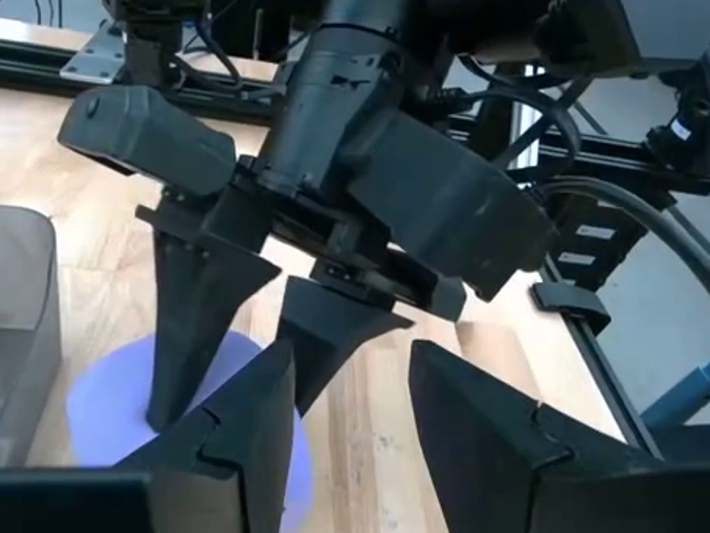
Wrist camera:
1. Give an estimate of the distance between point x=181, y=220 and point x=568, y=271.
1. 49.0 inches
2. 16.0 inches
3. 23.3 inches
4. 33.8 inches
3.
2. How far does the camera sit from point x=217, y=293?
1. 42.3 inches
2. 23.1 inches
3. 12.6 inches
4. 6.9 inches
4.
3. I'm trying to tell which is farther from the camera, point x=365, y=397 or point x=568, y=271.
1. point x=568, y=271
2. point x=365, y=397
1.
